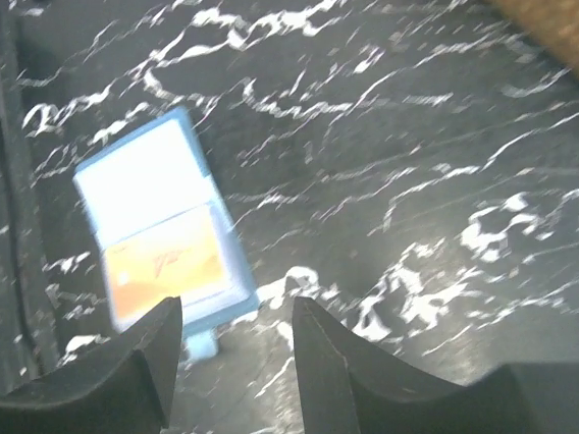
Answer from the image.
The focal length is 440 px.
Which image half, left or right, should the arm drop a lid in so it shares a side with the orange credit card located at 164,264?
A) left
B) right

A) left

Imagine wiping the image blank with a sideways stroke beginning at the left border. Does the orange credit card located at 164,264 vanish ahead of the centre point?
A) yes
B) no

A) yes

